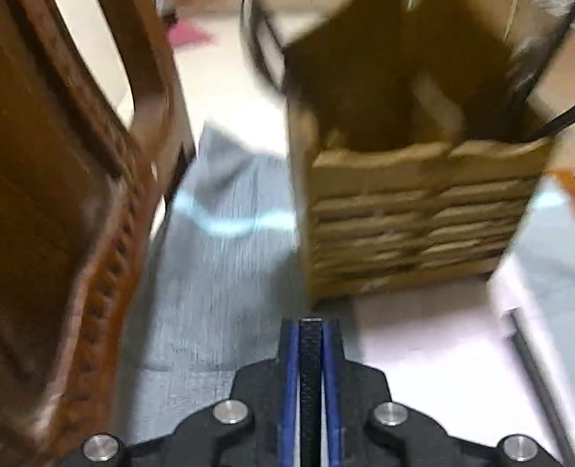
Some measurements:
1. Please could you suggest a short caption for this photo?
A robot gripper approaches a slatted holder on a cloth-covered surface.
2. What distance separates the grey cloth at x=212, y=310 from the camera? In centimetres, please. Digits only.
27.5
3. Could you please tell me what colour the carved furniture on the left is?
The carved furniture on the left is a reddish brown.
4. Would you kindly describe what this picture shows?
A dark gripper points towards a slatted, wooden-looking container with dark items in it, standing on a grey and pale cloth surface beside a carved brown piece of furniture.
